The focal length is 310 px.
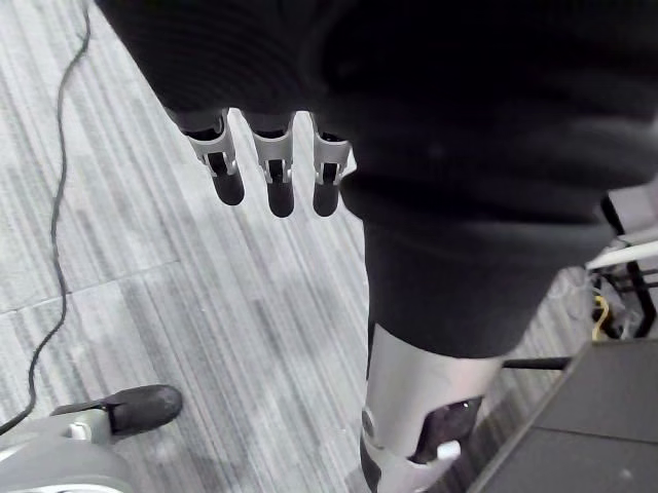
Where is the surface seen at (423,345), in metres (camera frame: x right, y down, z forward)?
(0.020, 0.021, 0.074)

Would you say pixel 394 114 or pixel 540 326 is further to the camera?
pixel 540 326

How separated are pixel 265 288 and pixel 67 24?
62.3 cm

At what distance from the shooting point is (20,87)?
0.519 metres

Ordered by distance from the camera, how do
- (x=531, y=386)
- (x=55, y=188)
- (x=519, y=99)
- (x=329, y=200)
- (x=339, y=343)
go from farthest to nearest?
(x=531, y=386) → (x=339, y=343) → (x=55, y=188) → (x=329, y=200) → (x=519, y=99)

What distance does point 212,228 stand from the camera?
2.077 feet

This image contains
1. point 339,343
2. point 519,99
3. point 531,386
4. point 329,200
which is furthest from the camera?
point 531,386

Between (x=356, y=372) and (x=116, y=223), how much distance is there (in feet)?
1.884

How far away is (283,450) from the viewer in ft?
1.999

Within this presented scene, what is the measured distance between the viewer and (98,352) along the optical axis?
516 millimetres

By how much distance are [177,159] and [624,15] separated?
0.709 meters

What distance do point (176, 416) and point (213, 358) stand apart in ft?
0.346

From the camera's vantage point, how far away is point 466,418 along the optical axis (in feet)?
0.283

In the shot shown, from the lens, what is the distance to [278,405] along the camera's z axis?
623mm

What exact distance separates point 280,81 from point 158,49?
0.082 ft

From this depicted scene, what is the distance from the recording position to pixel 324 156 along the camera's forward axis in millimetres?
149

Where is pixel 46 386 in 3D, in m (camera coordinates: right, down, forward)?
(-0.451, 0.202, 0.477)

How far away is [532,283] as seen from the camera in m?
0.062

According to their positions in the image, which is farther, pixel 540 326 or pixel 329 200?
pixel 540 326

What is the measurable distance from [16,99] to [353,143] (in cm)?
74.7

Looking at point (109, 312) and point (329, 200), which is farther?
point (109, 312)

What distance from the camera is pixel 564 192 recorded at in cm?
5.0

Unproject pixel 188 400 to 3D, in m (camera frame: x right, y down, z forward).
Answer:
(-0.268, 0.258, 0.558)
